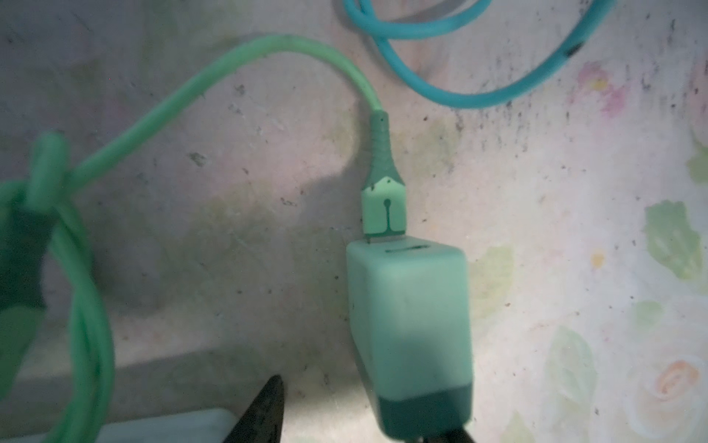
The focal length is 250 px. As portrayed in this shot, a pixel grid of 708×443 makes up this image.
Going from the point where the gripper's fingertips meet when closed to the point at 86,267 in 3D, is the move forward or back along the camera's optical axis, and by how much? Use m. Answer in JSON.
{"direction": "back", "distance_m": 0.018}

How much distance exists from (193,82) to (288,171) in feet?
0.125

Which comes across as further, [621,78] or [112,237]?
[621,78]

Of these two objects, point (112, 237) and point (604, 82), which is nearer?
point (112, 237)

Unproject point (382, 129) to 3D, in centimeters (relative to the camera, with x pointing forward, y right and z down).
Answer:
(8.6, 1.3, -3.6)

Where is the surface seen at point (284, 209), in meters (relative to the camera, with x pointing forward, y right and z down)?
(0.089, -0.022, -0.011)

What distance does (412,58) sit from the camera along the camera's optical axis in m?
0.089

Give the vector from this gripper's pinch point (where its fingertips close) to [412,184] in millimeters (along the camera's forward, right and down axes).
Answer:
(2, 27, -72)

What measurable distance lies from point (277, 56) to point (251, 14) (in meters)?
0.013

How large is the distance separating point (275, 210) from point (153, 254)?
0.139 ft

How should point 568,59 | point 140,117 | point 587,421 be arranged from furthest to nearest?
point 587,421
point 568,59
point 140,117

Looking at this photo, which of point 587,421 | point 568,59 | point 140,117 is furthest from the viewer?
point 587,421

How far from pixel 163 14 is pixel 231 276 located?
0.078 metres

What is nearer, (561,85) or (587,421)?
(561,85)

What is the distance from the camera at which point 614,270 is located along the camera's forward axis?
0.120m

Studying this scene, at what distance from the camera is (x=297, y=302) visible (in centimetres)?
9.4

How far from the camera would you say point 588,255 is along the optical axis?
0.116 m

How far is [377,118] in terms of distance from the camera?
0.087 metres

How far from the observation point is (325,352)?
99 mm

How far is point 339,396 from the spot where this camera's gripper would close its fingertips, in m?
0.012

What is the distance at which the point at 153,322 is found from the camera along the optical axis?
0.283ft

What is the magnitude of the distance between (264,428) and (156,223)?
0.069 m

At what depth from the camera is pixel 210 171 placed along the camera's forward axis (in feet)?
0.273

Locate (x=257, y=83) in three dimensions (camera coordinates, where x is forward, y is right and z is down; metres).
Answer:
(0.082, -0.029, -0.049)

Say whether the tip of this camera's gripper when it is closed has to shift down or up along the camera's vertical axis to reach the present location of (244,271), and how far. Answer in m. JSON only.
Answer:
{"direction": "up", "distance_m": 0.041}

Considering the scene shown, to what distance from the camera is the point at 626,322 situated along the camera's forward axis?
126mm

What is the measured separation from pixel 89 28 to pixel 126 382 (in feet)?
0.345
